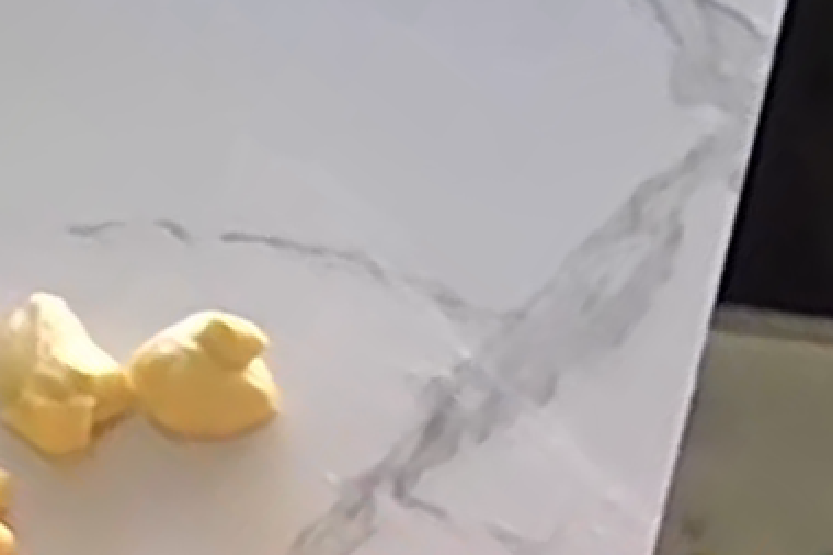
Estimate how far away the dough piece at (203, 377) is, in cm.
50.6
